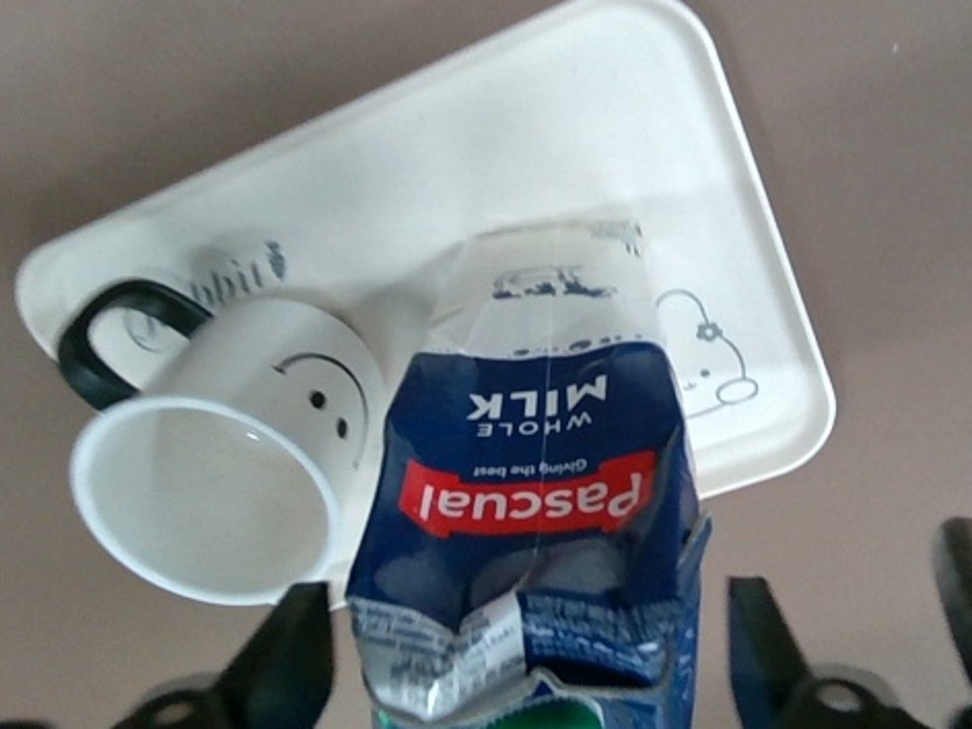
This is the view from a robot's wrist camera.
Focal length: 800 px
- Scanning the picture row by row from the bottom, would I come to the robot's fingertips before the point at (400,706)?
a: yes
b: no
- b
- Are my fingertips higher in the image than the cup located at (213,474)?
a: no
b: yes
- a
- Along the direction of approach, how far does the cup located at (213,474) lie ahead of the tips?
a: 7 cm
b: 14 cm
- b
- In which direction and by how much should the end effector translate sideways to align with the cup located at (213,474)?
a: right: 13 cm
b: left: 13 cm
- b
